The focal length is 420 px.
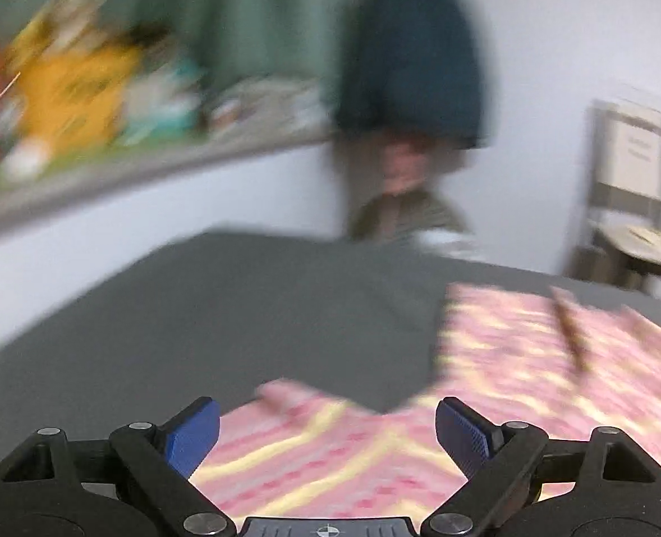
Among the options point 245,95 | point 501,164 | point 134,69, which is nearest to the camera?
point 134,69

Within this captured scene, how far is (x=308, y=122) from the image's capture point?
3.957ft

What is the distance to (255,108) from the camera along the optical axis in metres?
1.19

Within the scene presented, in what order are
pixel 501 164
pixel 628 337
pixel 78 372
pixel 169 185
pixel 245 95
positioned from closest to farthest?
pixel 78 372 → pixel 628 337 → pixel 169 185 → pixel 245 95 → pixel 501 164

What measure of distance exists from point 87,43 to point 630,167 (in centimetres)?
178.5

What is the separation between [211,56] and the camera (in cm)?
120.3

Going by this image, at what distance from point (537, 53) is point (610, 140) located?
1.413 feet

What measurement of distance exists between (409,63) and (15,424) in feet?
4.16

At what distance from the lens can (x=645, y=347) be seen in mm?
361

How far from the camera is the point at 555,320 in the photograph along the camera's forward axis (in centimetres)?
41.0

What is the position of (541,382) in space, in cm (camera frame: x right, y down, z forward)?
(17.5, 9.1, 30.5)

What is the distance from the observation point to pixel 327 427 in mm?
254

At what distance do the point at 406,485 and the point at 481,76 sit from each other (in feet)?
4.28

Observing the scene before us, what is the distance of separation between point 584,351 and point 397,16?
112.8 cm

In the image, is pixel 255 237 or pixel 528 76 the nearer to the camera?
pixel 255 237

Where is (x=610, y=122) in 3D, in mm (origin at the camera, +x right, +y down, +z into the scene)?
(1074, -583, 1279)

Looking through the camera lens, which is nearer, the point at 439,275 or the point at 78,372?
the point at 78,372

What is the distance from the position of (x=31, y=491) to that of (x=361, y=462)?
0.20 metres

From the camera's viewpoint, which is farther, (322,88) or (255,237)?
(322,88)

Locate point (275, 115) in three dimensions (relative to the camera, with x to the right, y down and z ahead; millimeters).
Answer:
(-161, -455, 1184)

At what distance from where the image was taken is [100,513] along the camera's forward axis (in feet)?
0.18

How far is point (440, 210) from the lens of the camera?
1601mm

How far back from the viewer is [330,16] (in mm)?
1123
